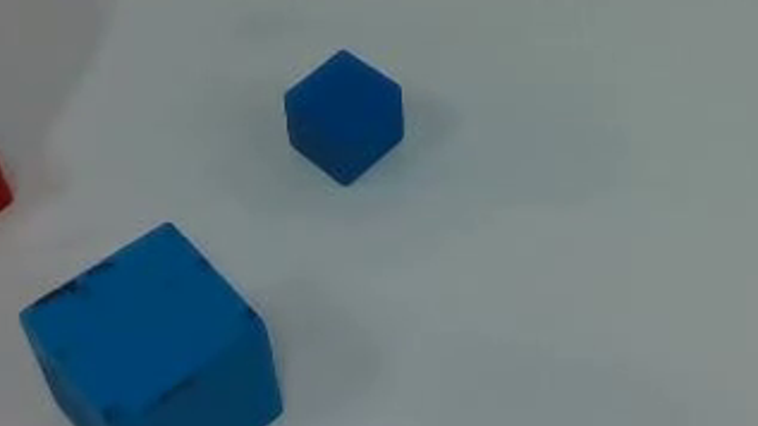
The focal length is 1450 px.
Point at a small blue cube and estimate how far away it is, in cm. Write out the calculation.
Position in the image: (343, 111)
Edge pixels: (304, 156), (383, 76)
Size in pixels = √((383 - 304)² + (156 - 76)²) = 112 px
Physical size ≈ 4.0 cm
Depth = focal length · physical size / size in pixels = 1450 · 4.0 / 112 = 51.8 cm
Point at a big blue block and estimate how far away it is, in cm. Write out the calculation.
Position in the image: (151, 350)
Edge pixels: (72, 420), (243, 297)
Size in pixels = √((243 - 72)² + (420 - 297)²) = 211 px
Physical size ≈ 5.9 cm
Depth = focal length · physical size / size in pixels = 1450 · 5.9 / 211 = 40.5 cm
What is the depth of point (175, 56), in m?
0.537
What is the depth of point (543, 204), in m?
0.493
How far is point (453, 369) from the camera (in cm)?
45.0
